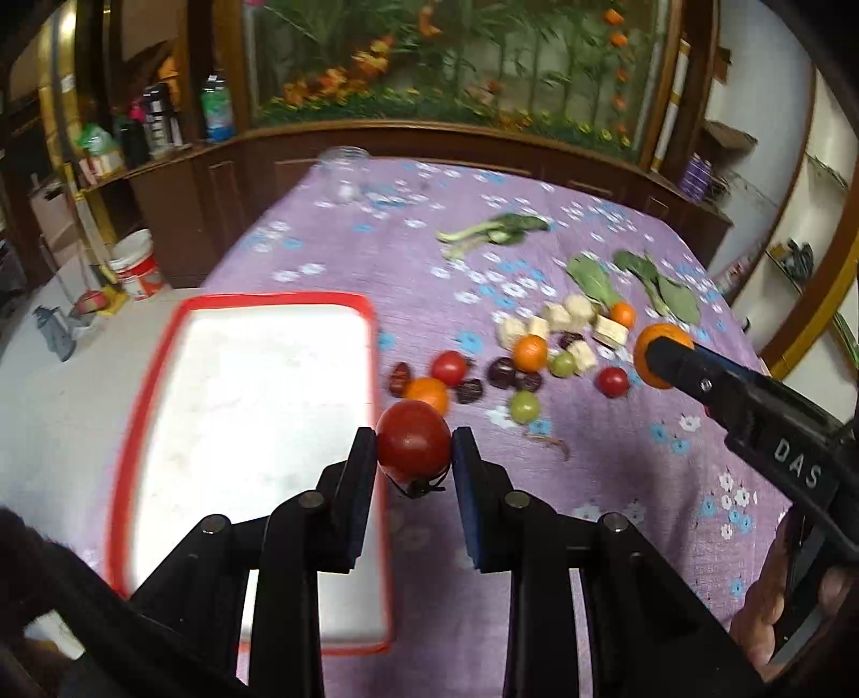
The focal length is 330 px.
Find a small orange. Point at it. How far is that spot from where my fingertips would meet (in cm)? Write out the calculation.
Where the fingertips would meet: pixel (412, 438), depth ≈ 13.1 cm
Small orange: pixel (430, 391), depth ≈ 24.9 cm
Forward = object depth − fingertip depth = 24.9 − 13.1 = 11.8 cm
Right of the fingertips ≈ 1.4 cm
Down from the fingertips ≈ -0.5 cm
Distance = √(forward² + right² + down²) = √(11.8² + 1.4² + (-0.5)²) = 11.9 cm
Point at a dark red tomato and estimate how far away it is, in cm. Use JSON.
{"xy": [413, 437], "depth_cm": 11.7}
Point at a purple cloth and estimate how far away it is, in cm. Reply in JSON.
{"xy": [648, 456], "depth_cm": 24.3}
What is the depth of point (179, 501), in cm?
18.9
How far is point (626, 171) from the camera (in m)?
1.10
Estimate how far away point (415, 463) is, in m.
0.11
